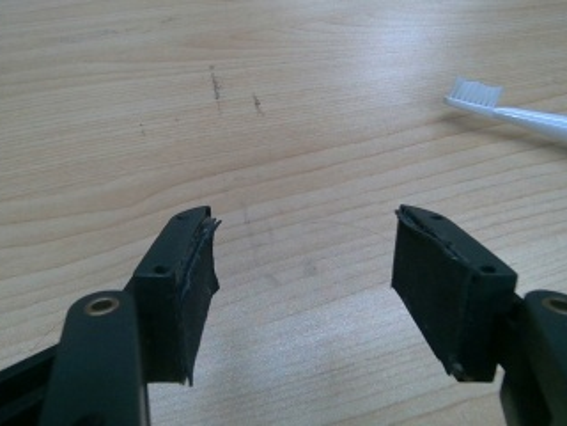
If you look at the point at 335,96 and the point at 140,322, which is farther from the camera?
the point at 335,96

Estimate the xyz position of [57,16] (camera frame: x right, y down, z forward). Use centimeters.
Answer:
(-15.4, -13.3, 25.2)

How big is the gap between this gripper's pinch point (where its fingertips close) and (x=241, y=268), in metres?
0.055

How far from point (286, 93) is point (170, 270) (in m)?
0.169

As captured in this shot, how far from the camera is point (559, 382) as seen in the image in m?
0.055

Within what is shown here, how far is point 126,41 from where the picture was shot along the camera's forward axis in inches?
9.43

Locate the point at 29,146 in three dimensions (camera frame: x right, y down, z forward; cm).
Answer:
(-13.2, -3.5, 19.3)

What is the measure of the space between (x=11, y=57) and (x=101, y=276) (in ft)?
0.557

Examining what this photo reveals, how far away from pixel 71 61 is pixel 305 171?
0.163 m

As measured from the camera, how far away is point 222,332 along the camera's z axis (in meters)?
0.147

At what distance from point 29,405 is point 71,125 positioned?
17.9cm

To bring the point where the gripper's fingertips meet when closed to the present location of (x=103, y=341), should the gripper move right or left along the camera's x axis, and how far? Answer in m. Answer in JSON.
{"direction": "left", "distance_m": 0.032}

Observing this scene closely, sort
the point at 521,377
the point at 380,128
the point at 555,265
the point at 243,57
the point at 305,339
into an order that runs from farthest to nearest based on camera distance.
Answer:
the point at 243,57 → the point at 380,128 → the point at 555,265 → the point at 305,339 → the point at 521,377

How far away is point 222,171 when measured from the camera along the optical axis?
188 mm

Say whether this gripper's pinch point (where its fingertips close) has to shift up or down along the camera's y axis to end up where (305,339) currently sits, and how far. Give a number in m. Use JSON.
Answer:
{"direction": "down", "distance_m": 0.041}

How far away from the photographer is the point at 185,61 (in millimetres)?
231

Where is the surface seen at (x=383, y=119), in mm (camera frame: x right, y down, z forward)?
(54, -50, 210)

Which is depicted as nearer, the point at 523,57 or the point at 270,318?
the point at 270,318

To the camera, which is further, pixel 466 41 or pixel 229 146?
pixel 466 41

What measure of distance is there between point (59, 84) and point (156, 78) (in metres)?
0.057

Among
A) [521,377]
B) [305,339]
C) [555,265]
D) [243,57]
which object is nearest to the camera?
[521,377]

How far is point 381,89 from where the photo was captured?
22.2cm

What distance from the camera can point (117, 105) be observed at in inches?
8.27

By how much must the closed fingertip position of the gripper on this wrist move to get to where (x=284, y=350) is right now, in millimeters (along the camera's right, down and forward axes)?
(-4, 44, 31)

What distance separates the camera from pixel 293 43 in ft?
0.796

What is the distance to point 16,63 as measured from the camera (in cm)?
22.7

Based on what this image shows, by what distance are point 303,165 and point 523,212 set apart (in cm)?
10.3
